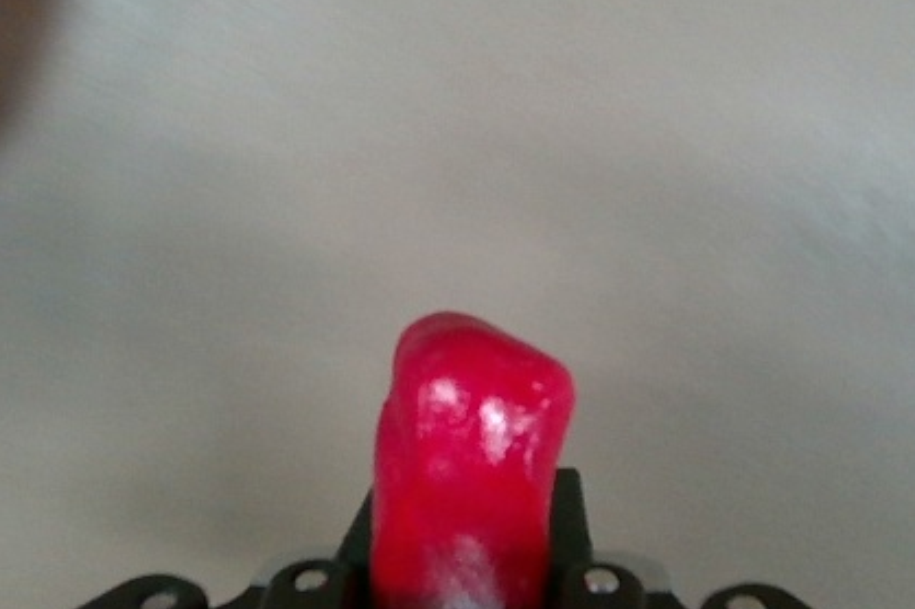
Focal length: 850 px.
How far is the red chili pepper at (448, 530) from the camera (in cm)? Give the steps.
Actual span ≈ 2.5 cm
Endpoints: (373, 520), (548, 545)
Span in the image = √((548 − 373)² + (545 − 520)²) = 177 px
Distance from the camera = focal length × actual span / span in the image = 850 × 2.5 / 177 = 12.0 cm
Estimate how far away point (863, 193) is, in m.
0.271
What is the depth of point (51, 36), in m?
0.249
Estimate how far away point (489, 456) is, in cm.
11.0
